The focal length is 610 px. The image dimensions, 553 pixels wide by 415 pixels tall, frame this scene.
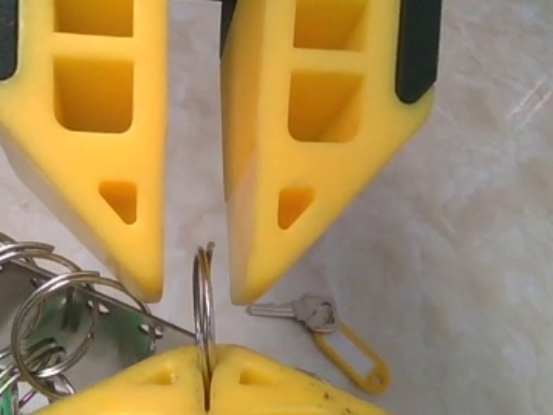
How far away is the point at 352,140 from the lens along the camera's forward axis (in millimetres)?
88

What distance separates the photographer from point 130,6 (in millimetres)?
83

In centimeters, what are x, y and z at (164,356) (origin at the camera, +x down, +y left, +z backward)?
(2.1, 1.6, -8.6)

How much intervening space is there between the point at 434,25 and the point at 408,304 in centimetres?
31.2

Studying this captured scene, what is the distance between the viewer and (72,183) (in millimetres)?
78

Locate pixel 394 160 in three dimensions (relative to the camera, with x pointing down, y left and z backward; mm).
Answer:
(-35, -85, -457)

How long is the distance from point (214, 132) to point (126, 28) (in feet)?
1.077

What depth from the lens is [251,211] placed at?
0.291 feet

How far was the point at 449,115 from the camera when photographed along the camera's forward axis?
0.512 metres

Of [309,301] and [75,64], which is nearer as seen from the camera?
[75,64]

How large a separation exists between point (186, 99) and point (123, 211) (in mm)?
348

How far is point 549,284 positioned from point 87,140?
41.6 cm

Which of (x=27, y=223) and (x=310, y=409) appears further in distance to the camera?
(x=27, y=223)

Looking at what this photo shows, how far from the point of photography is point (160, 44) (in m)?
0.081

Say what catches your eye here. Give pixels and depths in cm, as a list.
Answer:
- yellow tag (330, 329): 35.3 cm

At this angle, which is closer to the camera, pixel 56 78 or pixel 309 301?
pixel 56 78

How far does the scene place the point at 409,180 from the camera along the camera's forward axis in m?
0.450

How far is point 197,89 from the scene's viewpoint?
43.2cm
